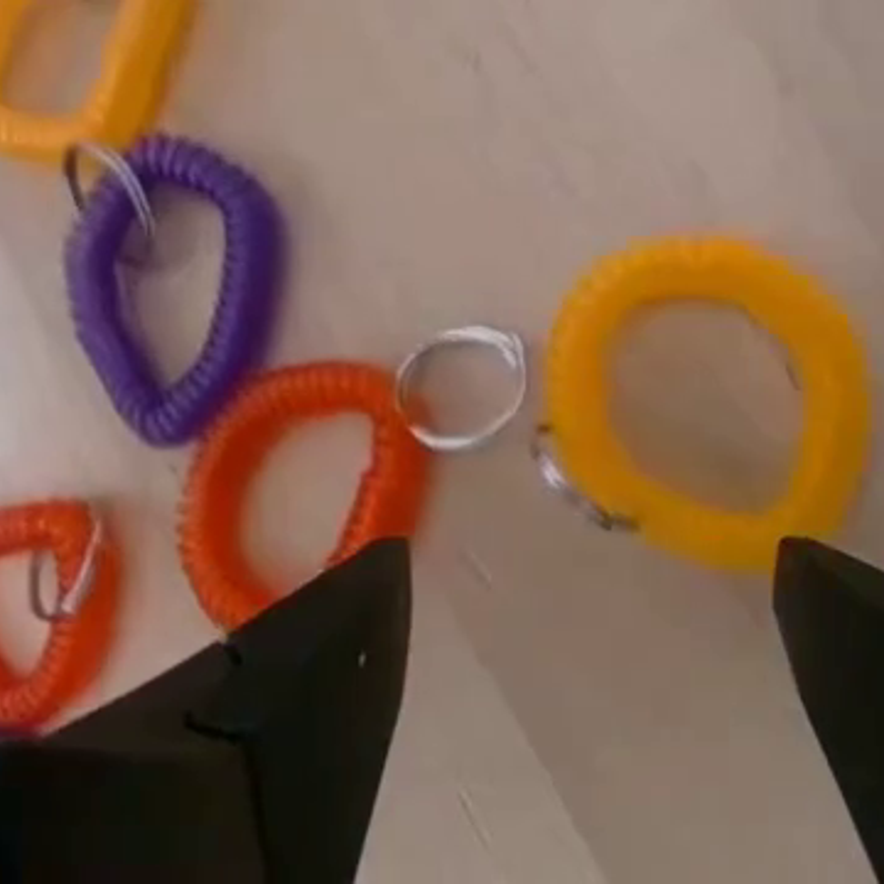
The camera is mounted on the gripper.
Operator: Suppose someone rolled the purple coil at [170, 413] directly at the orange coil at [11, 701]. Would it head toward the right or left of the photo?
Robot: left
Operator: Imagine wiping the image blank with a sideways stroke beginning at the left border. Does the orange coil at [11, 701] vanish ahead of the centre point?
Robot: yes
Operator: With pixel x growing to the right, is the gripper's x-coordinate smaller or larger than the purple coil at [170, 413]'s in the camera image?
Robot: larger
